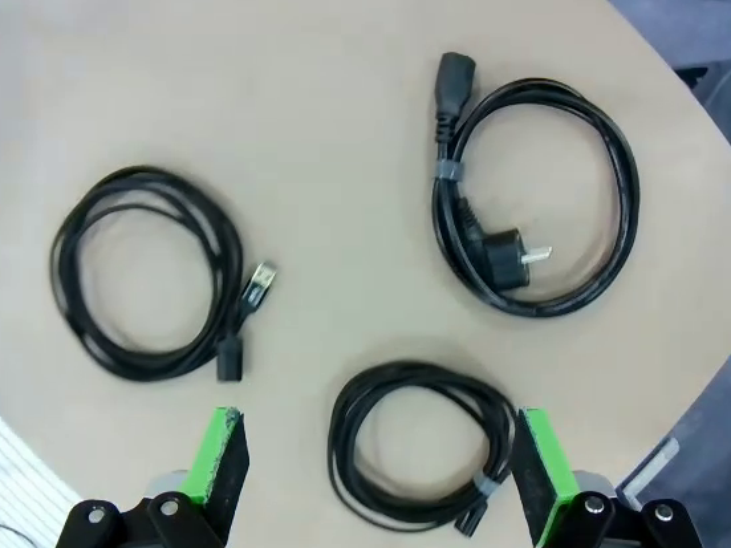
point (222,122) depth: 30.4 cm
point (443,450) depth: 33.4 cm
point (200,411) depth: 33.5 cm
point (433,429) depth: 33.2 cm
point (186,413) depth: 33.6 cm
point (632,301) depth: 31.4 cm
